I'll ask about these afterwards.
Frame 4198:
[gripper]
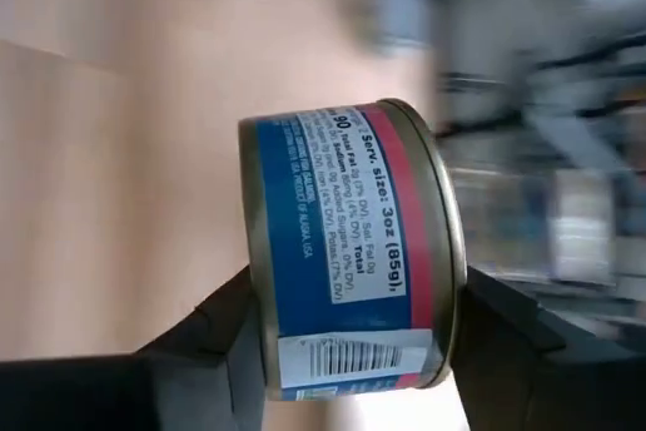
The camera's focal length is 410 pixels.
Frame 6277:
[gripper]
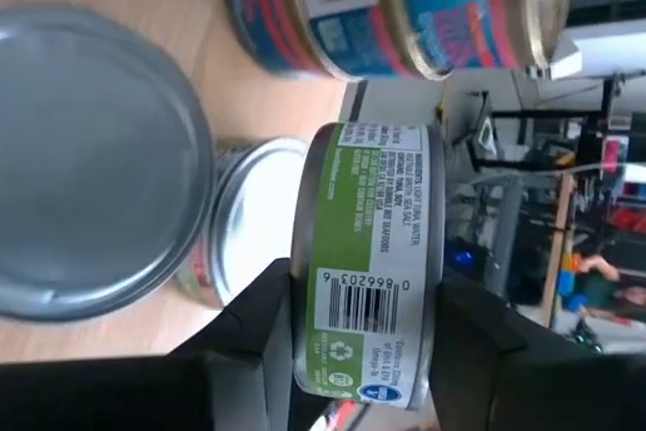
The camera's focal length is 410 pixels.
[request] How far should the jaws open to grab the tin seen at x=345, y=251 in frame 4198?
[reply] approx. 0.044 m
